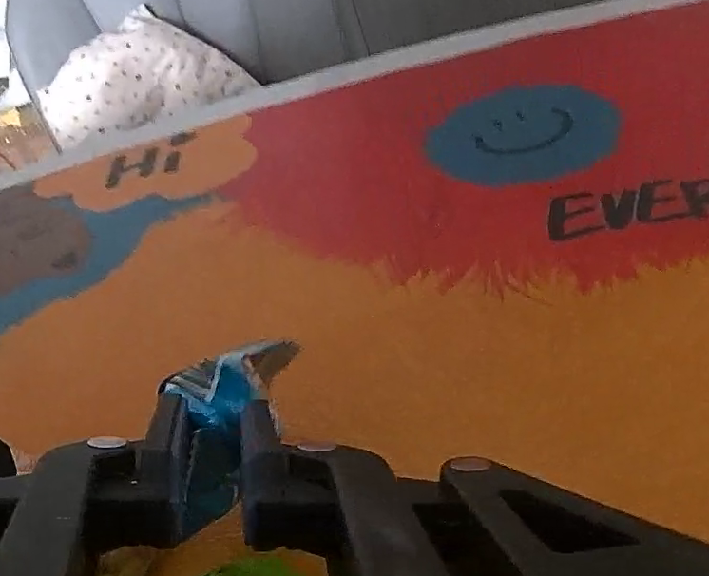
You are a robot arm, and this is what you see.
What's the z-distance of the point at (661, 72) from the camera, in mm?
Approx. 331 mm
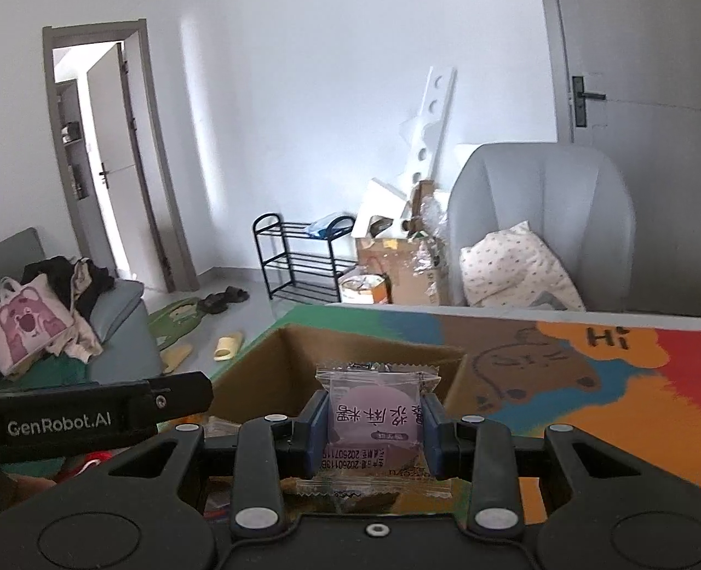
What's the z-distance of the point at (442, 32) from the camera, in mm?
Approx. 1595 mm
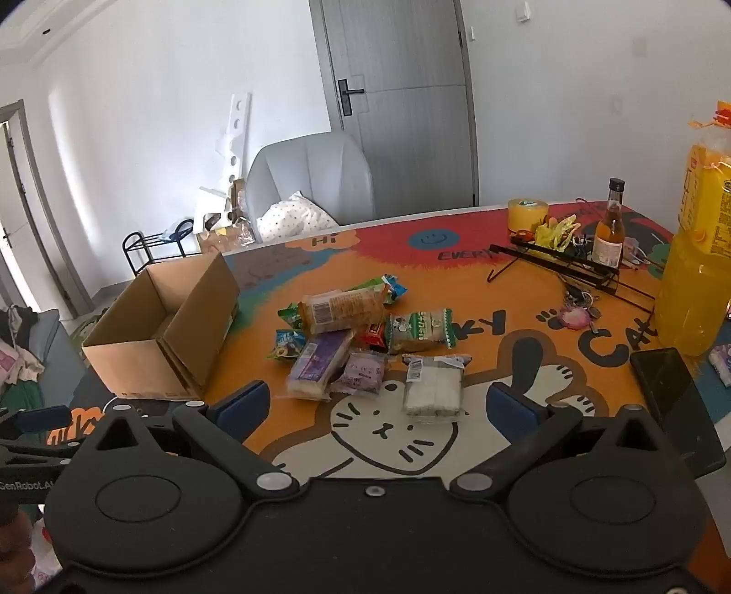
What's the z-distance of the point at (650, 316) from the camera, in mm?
Approx. 349 mm
